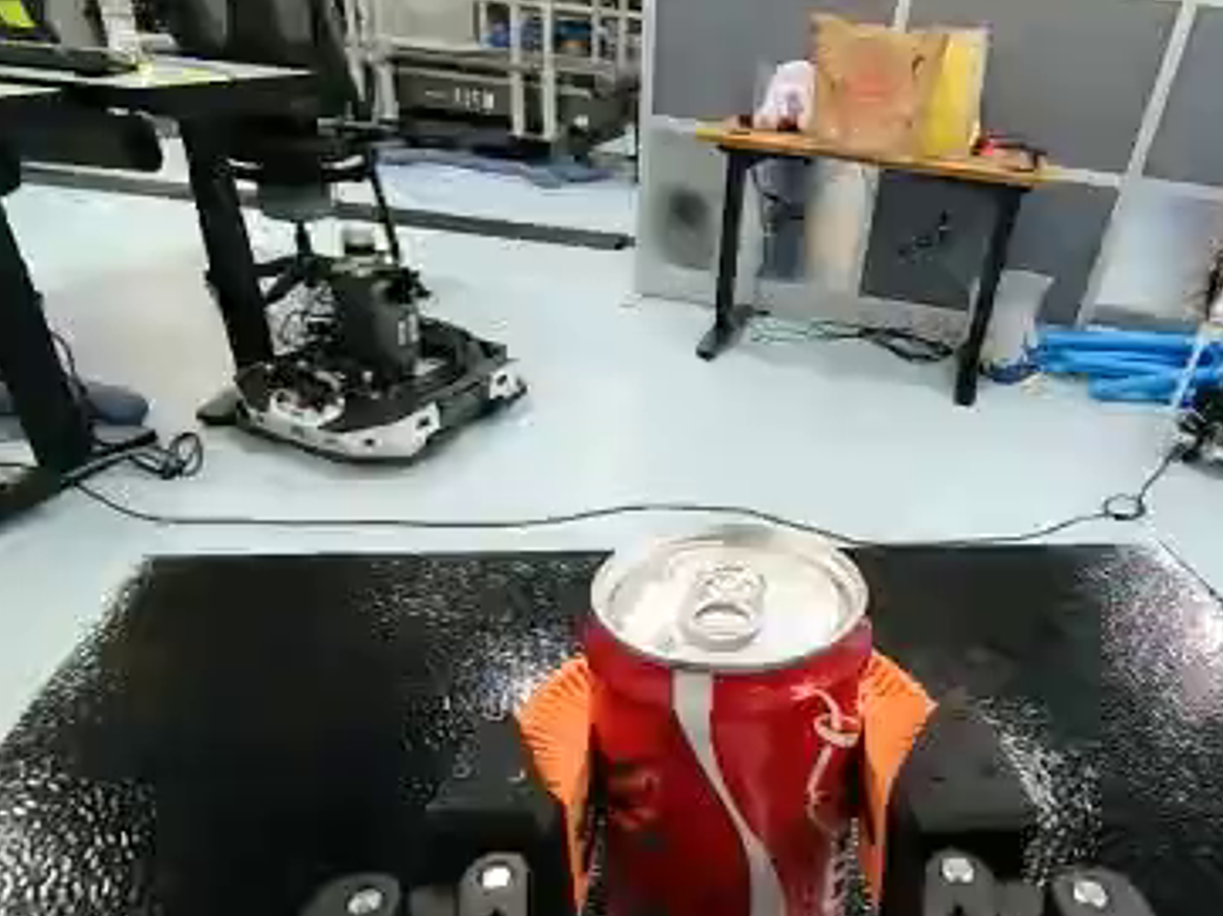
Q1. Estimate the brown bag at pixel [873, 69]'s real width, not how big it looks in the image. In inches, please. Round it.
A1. Approximately 11 in.

